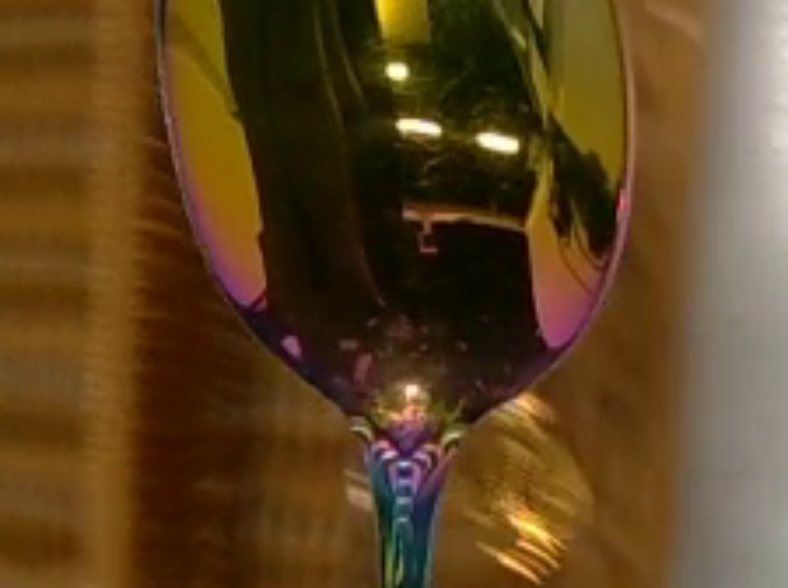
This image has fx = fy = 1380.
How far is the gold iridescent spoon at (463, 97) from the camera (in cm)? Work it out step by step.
Real span ~ 4.5 cm
Endpoints: (185, 204), (621, 38)
Span in pixels = sqrt((621 - 185)**2 + (204 - 38)**2) = 467 px
Depth = focal length * real span / span in pixels = 1380 * 4.5 / 467 = 13.3 cm
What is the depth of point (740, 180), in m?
0.28
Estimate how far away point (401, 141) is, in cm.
12.2
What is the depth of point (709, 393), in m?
0.28
